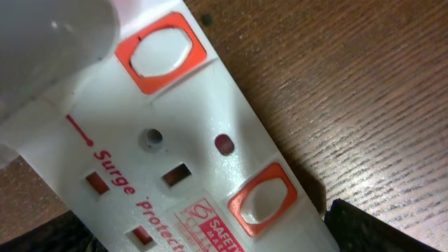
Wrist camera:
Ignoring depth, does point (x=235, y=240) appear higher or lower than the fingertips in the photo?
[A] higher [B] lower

B

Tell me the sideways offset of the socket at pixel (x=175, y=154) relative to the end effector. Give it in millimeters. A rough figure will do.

13 millimeters to the left

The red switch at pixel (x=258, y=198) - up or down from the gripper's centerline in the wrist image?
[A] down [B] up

B

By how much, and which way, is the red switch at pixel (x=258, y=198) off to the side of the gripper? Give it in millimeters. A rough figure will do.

12 millimeters to the right

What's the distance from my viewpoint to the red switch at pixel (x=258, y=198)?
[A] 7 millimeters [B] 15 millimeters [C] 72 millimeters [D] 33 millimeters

C

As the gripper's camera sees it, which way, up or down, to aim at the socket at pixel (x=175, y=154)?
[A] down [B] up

B

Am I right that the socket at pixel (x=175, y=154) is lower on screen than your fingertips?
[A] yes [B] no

B

